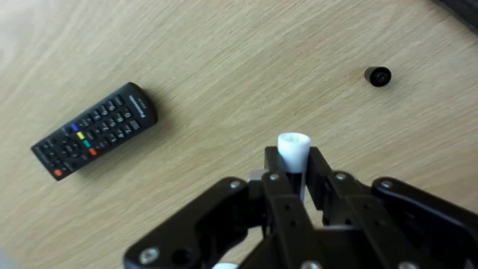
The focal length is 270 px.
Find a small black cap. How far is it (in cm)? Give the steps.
Pixel: (378, 76)
Endpoints: (377, 66), (377, 86)
Apparent size = 86 - 66 = 20 px
Actual size ~ 1.8 cm
Distance from the camera = focal length * actual size / apparent size = 270 * 1.8 / 20 = 24.3 cm
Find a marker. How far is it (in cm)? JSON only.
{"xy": [294, 153], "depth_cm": 15.2}
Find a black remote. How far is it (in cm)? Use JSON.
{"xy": [95, 130], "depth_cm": 29.6}
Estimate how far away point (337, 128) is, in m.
0.288
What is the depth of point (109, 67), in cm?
30.2
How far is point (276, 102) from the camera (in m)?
0.288
